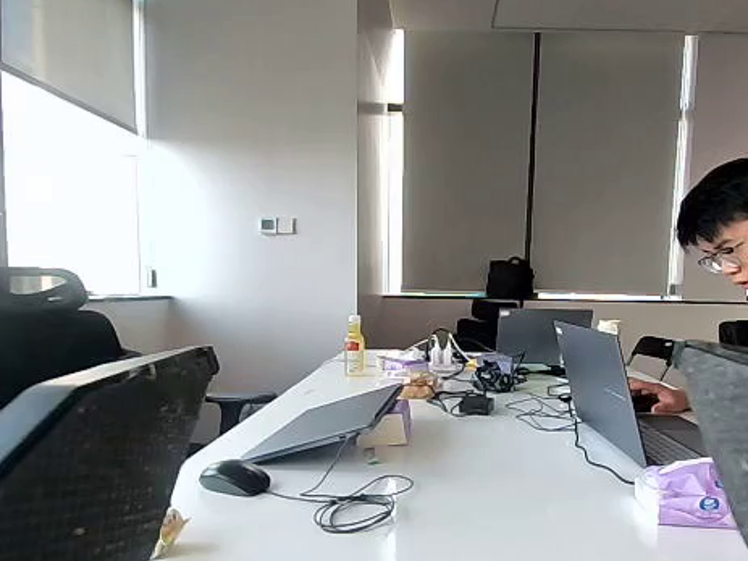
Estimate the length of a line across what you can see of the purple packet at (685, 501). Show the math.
Actual size ≈ 8.0 cm
Edges: (685, 461), (685, 526)
Apparent size = 526 - 461 = 65 px
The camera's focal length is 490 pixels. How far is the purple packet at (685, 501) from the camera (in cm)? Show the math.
Distance from the camera = focal length × actual size / apparent size = 490 × 8.0 / 65 = 60.3 cm
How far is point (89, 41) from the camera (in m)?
1.881
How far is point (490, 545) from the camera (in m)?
0.576
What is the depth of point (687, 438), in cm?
95.9
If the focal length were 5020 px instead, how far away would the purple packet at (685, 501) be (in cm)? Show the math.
Distance from the camera = focal length × actual size / apparent size = 5020 × 8.0 / 65 = 617.8 cm
